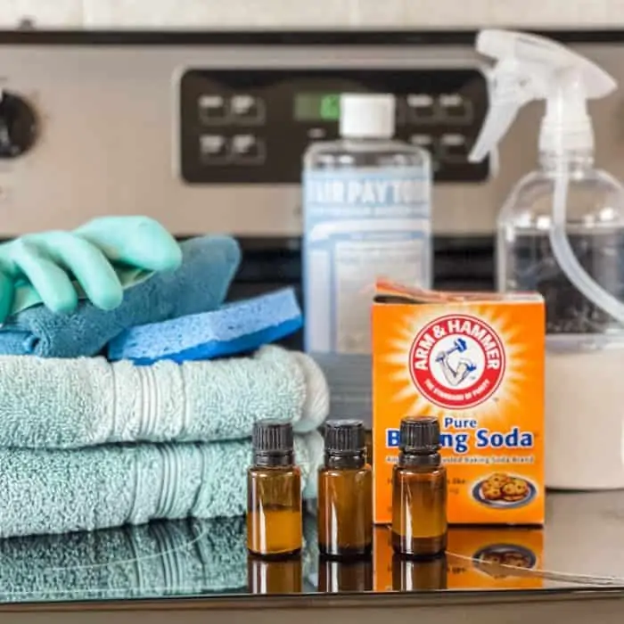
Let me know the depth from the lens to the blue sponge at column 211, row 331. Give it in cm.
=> 100.9
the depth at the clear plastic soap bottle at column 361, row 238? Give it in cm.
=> 119.6
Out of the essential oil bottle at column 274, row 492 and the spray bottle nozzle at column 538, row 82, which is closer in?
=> essential oil bottle
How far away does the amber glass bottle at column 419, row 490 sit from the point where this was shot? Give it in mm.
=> 907
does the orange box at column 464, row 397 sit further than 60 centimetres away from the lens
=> Yep.
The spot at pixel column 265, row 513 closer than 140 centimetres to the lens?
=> Yep.
